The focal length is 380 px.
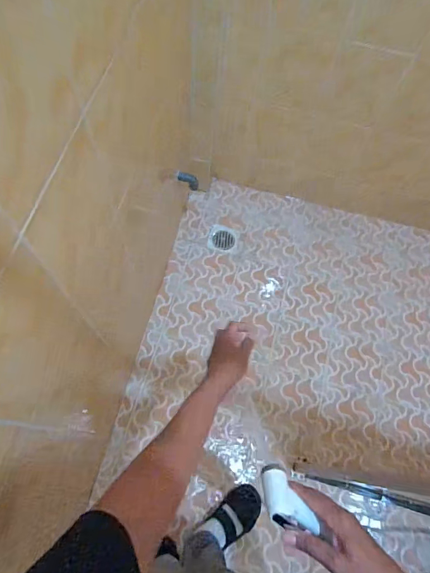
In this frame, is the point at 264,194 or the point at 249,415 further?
the point at 264,194

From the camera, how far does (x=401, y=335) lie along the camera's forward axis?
1.382 m

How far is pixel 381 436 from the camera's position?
1245 mm

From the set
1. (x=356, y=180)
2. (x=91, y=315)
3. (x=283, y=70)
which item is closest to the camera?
(x=91, y=315)

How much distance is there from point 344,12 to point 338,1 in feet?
0.093

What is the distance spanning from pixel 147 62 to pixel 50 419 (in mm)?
963

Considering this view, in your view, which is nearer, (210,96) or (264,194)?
(210,96)

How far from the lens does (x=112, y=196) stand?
67.7 cm

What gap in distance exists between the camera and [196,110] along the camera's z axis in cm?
122.8

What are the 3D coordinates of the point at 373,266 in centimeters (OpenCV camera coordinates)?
(61.6, -7.9, 148.3)

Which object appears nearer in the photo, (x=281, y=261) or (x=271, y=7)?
(x=271, y=7)

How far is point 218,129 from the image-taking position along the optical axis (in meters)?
1.282

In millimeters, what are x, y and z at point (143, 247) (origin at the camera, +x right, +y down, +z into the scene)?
(-259, -140, 1375)

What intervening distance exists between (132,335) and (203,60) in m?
0.936

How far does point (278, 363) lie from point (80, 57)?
1077 mm

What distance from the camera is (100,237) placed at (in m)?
0.675

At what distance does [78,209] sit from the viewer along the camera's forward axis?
0.570 meters

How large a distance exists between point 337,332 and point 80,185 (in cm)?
107.1

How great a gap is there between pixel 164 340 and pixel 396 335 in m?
0.833

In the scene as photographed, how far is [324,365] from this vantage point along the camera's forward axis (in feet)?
4.322

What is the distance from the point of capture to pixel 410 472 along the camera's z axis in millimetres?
1211

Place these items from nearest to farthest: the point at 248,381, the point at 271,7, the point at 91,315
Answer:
the point at 91,315, the point at 271,7, the point at 248,381

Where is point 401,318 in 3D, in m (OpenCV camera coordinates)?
(0.688, 0.119, 1.407)
